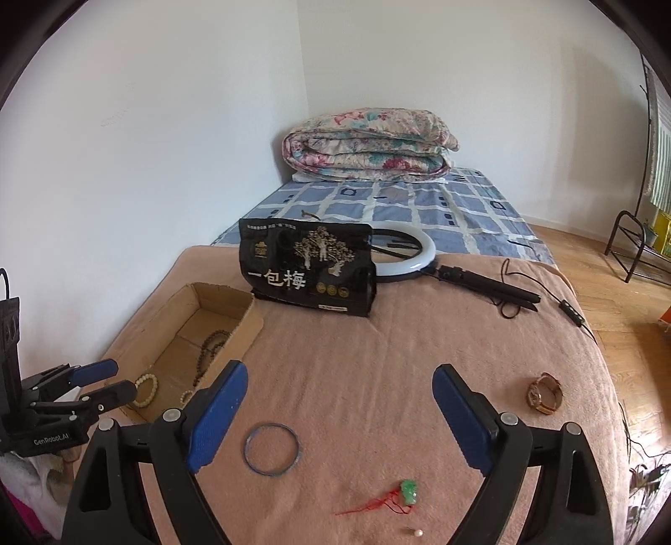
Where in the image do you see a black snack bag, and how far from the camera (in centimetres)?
(x=308, y=268), 41.0 centimetres
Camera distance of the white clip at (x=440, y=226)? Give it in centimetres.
White clip not found
